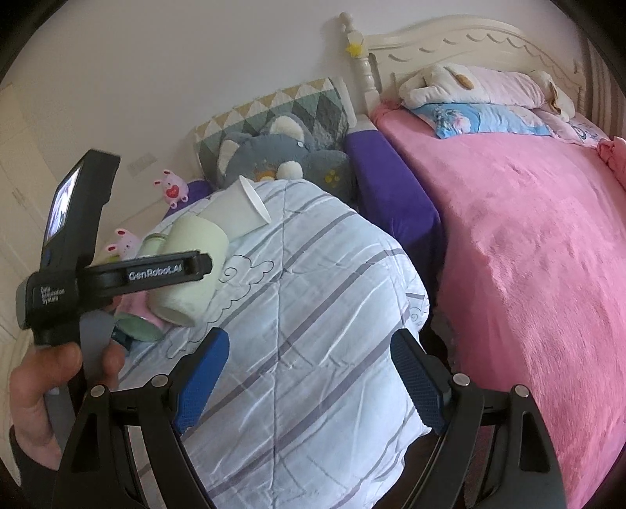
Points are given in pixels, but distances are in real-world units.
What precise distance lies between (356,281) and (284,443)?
14.7cm

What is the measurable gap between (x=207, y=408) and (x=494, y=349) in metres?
0.42

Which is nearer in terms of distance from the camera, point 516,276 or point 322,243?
point 322,243

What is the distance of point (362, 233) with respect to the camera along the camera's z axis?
0.25 metres

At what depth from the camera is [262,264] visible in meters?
0.26

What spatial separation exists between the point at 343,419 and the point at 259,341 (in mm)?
98

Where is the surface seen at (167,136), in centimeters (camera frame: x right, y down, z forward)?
(-76.7, -72.0, 100.3)

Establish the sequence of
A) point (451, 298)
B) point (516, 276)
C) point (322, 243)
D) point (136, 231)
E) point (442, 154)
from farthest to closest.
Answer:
point (136, 231)
point (442, 154)
point (451, 298)
point (516, 276)
point (322, 243)

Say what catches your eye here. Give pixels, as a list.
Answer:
- pink blanket [528, 255]

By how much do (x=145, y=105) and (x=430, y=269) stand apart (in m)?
1.48

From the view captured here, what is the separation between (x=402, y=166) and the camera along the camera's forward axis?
56.3 centimetres

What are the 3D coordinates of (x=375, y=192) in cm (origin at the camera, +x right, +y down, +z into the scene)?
(15.5, -17.6, 52.9)

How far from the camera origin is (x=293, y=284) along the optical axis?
233mm

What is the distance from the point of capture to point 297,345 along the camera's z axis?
0.620 feet

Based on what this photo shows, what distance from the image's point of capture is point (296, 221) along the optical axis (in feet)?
0.96

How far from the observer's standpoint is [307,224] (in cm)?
28.4

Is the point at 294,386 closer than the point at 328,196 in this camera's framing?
Yes

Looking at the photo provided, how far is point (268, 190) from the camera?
36.7 cm
